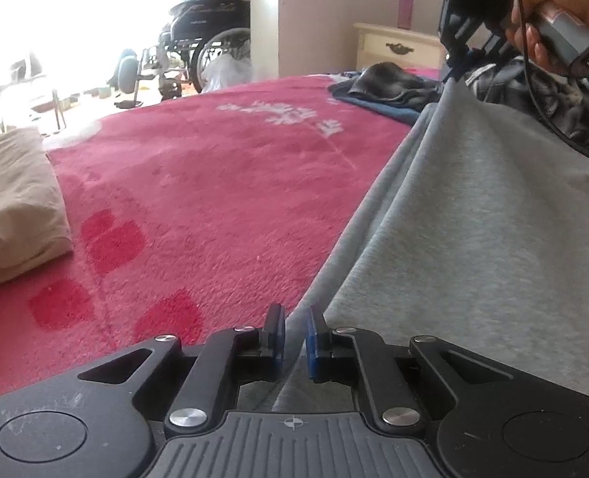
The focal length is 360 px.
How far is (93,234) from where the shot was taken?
0.247m

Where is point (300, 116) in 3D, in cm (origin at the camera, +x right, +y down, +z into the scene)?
(0.8, -15.7, 44.4)

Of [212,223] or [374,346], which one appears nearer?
[374,346]

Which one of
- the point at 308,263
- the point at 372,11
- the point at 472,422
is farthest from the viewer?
the point at 372,11

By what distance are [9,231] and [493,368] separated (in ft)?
0.897

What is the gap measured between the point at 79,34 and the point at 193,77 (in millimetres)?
1009

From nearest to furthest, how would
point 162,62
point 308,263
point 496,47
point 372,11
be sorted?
point 308,263 → point 496,47 → point 372,11 → point 162,62

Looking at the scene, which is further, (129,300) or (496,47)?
(496,47)

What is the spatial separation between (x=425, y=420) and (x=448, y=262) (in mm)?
141

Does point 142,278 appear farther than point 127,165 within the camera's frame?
No

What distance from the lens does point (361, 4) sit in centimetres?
145.5

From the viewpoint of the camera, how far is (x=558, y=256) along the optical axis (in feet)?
0.633

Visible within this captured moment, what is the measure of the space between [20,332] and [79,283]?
0.178 ft

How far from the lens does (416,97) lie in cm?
49.1

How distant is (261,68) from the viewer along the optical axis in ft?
5.419

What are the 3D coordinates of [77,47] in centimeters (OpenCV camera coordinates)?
(-148.0, -128.6, 186.3)

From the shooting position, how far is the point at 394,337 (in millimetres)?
150

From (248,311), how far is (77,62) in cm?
256.5

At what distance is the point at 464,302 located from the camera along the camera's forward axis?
17.0cm

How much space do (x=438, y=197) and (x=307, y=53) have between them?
1.559 meters

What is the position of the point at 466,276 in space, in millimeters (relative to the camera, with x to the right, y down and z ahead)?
(95, 21, 182)

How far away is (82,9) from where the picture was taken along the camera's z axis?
5.729 feet

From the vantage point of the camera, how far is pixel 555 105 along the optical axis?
1.180 feet
